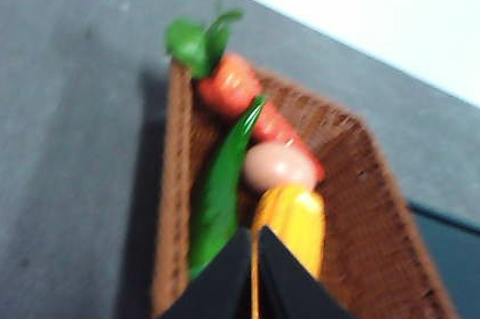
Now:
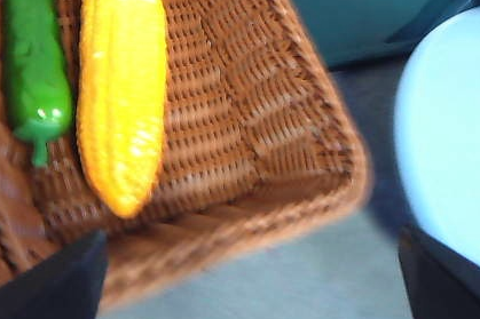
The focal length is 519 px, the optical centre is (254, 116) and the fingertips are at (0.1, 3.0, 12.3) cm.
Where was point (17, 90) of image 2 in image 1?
[202, 239]
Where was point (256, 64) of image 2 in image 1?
[387, 305]
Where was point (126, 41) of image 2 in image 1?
[296, 229]
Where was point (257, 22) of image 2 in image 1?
[394, 266]
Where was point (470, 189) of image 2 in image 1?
out of view
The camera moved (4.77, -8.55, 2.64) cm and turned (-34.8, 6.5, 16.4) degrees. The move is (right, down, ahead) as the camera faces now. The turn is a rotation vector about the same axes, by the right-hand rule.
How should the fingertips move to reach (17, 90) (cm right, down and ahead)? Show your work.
Same point in image 1: (202, 239)
Lens distortion: small
Without the rotation = (202, 239) rotated by (34.8, -6.5, -16.4) degrees = (129, -64)
Parallax in y = -64 − 90 = -154 px
Pixels from centre = -64 − 116 = -180 px
Depth = (focal length × move down − pixels from centre × move ahead) / parallax = (519 × (-8.55) − (-180) × 2.64) / (-154) = (-4437.45 − (-475.2)) / (-154) = -3962.25 / (-154) = 25.7 cm
Right of the camera = (x − centre x) × depth / focal length = (17 − 254) × 25.7 / 519 = -11.7 cm
Down from the camera = (y − centre y) × depth / focal length = (90 − 116) × 25.7 / 519 = -1.3 cm
Offset = (right, down, depth) − fingertips = (-11.7, -1.3, 25.7) − (0.1, 3.0, 12.3) = (-11.8, -4.3, 13.4) cm
Between the fingers? no
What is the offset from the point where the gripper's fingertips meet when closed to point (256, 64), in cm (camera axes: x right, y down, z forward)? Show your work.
Same point in image 1: (387, 305)
Lens distortion: small
Without the rotation = (387, 305) rotated by (34.8, -6.5, -16.4) degrees = (325, -53)
Parallax in y = -53 − 64 = -117 px
Pixels from centre = -53 − 116 = -169 px
Depth = (focal length × move down − pixels from centre × move ahead) / parallax = (519 × (-8.55) − (-169) × 2.64) / (-117) = (-4437.45 − (-446.16)) / (-117) = -3991.29 / (-117) = 34.1 cm
Right of the camera = (x − centre x) × depth / focal length = (256 − 254) × 34.1 / 519 = 0.1 cm
Down from the camera = (y − centre y) × depth / focal length = (64 − 116) × 34.1 / 519 = -3.4 cm
Offset = (right, down, depth) − fingertips = (0.1, -3.4, 34.1) − (0.1, 3.0, 12.3) = (0.0, -6.4, 21.8) cm
Between the fingers? no
